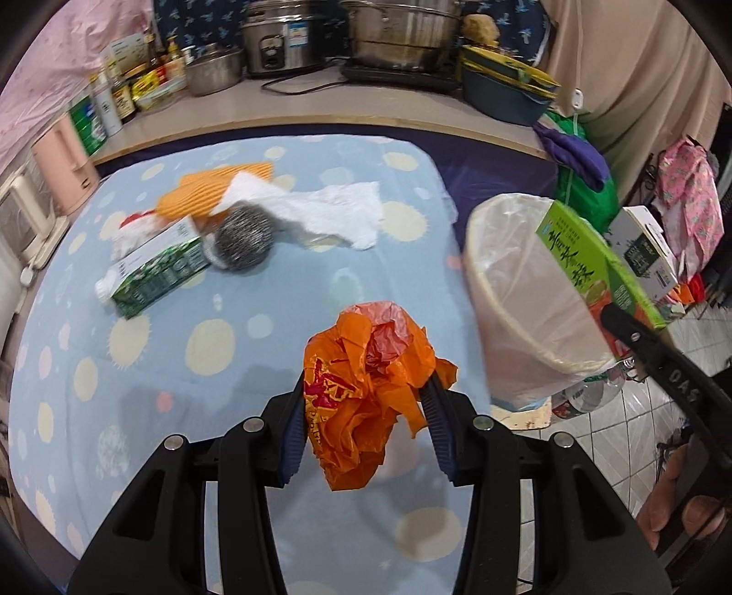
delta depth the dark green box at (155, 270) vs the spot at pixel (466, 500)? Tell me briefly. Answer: 1.7 inches farther.
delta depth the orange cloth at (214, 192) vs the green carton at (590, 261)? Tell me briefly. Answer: 3.9 inches farther.
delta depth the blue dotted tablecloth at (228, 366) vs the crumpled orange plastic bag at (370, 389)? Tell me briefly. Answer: 4.7 inches farther.
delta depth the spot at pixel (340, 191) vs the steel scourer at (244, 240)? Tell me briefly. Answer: 3.0 inches farther.
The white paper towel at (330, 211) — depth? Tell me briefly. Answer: About 11.2 inches.
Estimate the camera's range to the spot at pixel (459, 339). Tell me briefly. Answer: Looks like 9.7 inches.
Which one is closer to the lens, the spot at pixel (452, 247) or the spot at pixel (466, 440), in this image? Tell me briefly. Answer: The spot at pixel (466, 440).
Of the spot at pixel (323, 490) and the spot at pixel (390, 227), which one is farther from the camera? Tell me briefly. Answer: The spot at pixel (390, 227).
